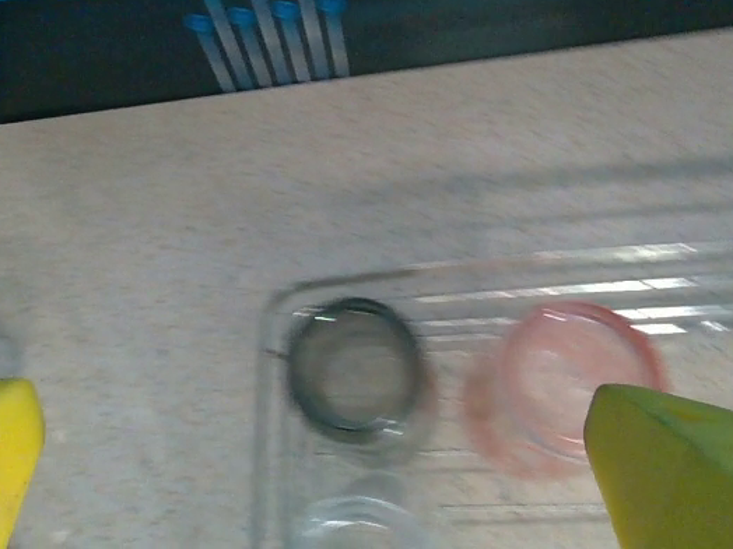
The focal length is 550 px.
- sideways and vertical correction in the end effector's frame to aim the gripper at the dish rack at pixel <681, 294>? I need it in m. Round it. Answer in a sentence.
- The sideways and vertical offset from the gripper's axis to the dish rack at pixel <681, 294> is 0.25 m right and 0.14 m down.
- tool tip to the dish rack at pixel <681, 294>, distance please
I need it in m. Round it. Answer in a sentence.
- Distance from the claw tips to the dish rack at pixel <681, 294> is estimated at 0.38 m.
